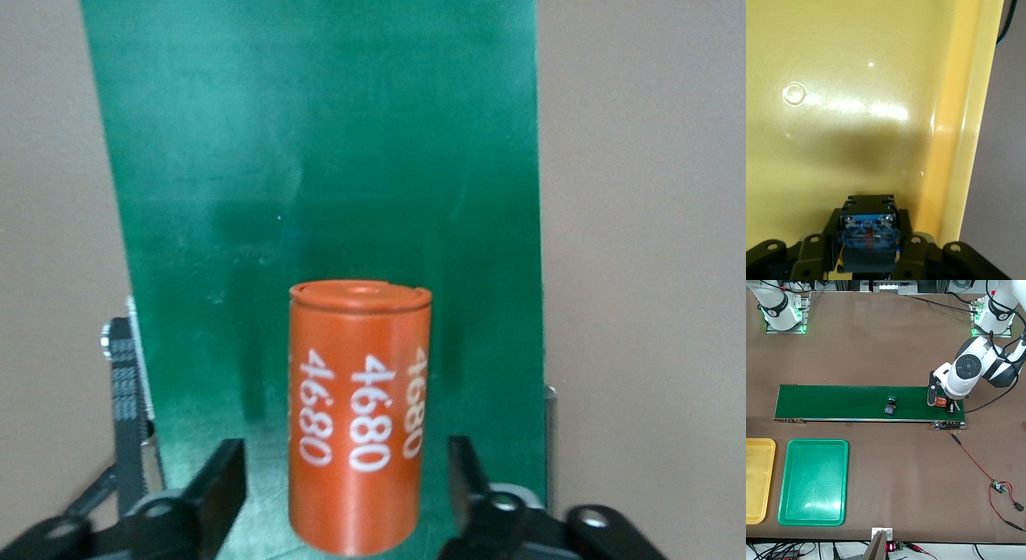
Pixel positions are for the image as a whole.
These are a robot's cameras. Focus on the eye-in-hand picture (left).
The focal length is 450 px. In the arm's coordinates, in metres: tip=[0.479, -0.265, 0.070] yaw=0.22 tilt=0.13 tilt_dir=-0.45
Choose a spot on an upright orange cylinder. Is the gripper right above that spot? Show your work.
Upright orange cylinder: at (359, 414)
Where the gripper would land: (348, 455)
Offset right in the image ≈ 0.003 m
Offset up in the image ≈ 0.035 m
Image right, in the arm's axes = (cos(yaw), sin(yaw)) = (cos(0.22), sin(0.22)) = (0.976, 0.218)
Image up, in the arm's axes = (-sin(yaw), cos(yaw)) = (-0.218, 0.976)
Move = offset right × image right + offset up × image up = 0.003 × (0.976, 0.218) + 0.035 × (-0.218, 0.976) = (-0.005, 0.035) m
Target = tip + move = (0.479, -0.265) + (-0.005, 0.035) = (0.474, -0.230) m
Distance to move = √((-0.005)² + 0.035²) = 0.035 m
Lined up (within 0.02 m)? 0.035 ≥ 0.02, so no
